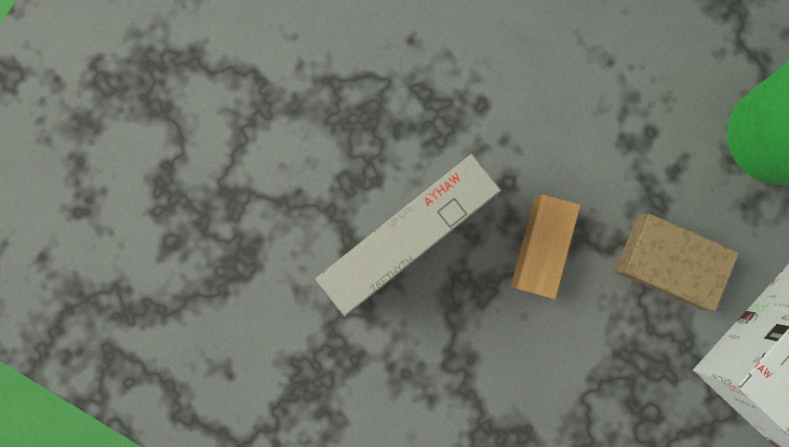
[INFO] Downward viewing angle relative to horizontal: 87 degrees
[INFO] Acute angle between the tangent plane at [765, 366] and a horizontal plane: 1 degree
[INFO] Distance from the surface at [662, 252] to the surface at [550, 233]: 3 inches
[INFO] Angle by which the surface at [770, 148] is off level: 82 degrees
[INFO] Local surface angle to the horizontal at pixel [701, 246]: 0 degrees
